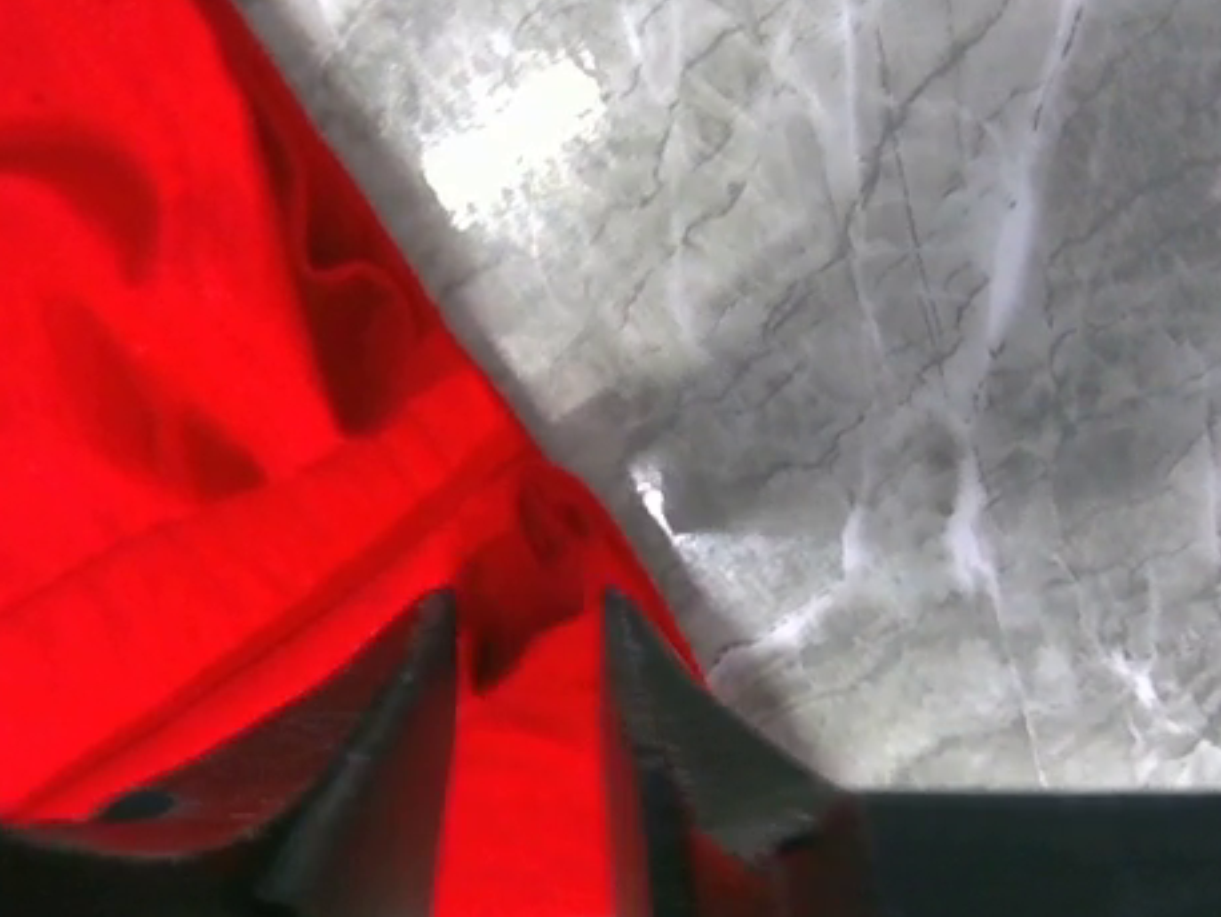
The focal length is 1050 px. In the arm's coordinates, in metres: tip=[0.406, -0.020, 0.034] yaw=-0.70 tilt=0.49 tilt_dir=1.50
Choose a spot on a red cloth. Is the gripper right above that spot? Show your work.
Red cloth: at (89, 419)
Where the gripper would land: (564, 553)
Offset right in the image ≈ -0.081 m
Offset up in the image ≈ 0.015 m
Image right, in the arm's axes = (cos(yaw), sin(yaw)) = (cos(-0.70), sin(-0.70)) = (0.765, -0.644)
Image up, in the arm's axes = (-sin(yaw), cos(yaw)) = (0.644, 0.765)
Move = offset right · image right + offset up · image up = -0.081 · (0.765, -0.644) + 0.015 · (0.644, 0.765) = (-0.052, 0.064) m
Target = tip + move = (0.406, -0.020) + (-0.052, 0.064) = (0.354, 0.044) m
Distance to move = √((-0.052)² + 0.064²) = 0.082 m
Lined up (within 0.02 m)? 0.082 ≥ 0.02, so no
